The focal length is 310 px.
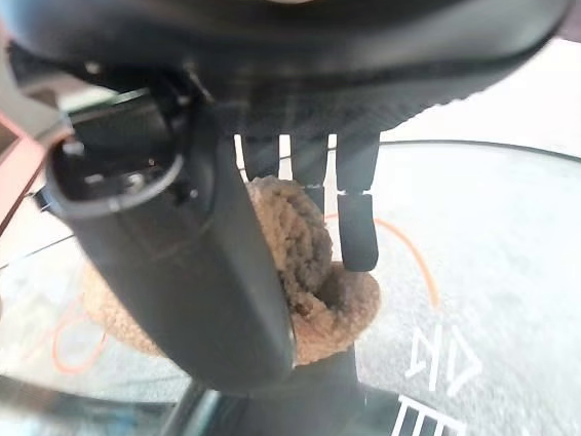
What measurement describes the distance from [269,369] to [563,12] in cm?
9.2

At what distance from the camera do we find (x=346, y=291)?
0.111 meters

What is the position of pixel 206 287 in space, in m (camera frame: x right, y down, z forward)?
(-0.017, 0.014, 0.060)

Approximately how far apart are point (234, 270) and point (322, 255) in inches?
2.26

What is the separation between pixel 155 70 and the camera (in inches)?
1.88

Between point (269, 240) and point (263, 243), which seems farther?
point (269, 240)

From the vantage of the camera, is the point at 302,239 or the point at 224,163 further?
the point at 302,239

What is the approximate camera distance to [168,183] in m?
0.048

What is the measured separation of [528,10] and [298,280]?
0.084 metres

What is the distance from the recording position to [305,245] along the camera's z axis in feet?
0.354

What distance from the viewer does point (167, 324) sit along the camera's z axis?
0.064 m

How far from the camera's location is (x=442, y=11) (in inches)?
1.63

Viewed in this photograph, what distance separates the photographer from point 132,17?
0.039m

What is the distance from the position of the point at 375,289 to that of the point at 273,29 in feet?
0.310

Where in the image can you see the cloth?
(305, 255)

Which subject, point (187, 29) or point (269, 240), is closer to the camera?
point (187, 29)

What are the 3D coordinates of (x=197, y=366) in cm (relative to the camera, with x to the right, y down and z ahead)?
(-2.3, 3.7, 7.6)

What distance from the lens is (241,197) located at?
65 millimetres
